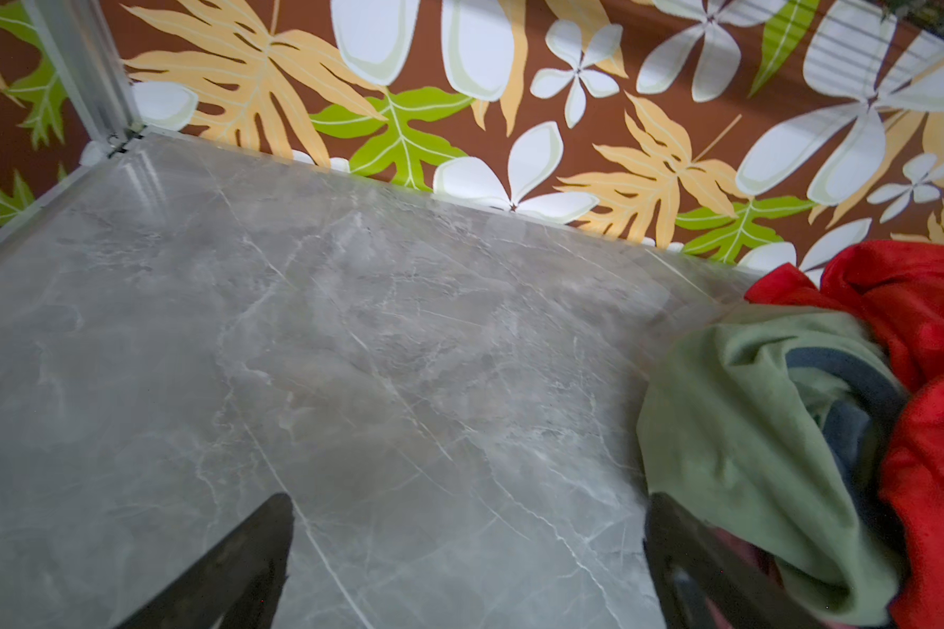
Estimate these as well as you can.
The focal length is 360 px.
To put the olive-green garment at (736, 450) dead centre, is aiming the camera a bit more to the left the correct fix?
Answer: no
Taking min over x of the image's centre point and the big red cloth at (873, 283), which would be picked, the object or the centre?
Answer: the centre
